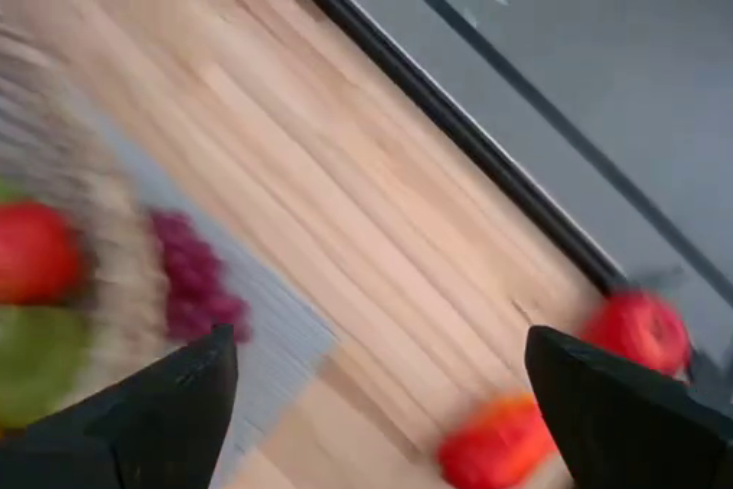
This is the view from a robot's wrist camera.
Check the distance from my fingertips to the green vegetable @ x=26, y=339.
About 30.9 cm.

